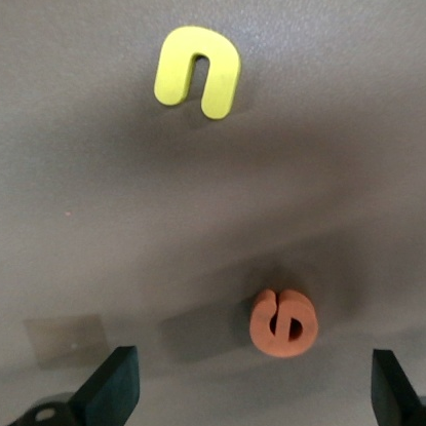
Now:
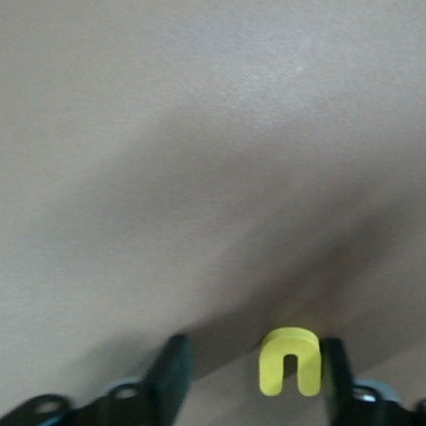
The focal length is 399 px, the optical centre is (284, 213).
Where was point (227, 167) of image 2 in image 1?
out of view
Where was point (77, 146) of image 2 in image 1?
out of view
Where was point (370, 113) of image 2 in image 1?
out of view
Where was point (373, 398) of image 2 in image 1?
on the gripper
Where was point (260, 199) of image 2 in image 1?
out of view
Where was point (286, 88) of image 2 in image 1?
out of view
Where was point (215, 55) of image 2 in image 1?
out of view
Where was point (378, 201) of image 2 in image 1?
out of view
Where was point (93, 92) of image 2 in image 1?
out of view
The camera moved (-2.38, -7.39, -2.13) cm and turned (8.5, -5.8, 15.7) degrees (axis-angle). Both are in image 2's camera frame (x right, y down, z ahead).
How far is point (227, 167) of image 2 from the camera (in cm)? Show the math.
In image 1: out of view, so can't triangulate
Depth by eye ≈ 14.5 cm
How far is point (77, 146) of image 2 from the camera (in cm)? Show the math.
In image 1: out of view, so can't triangulate
Depth by eye ≈ 14.4 cm
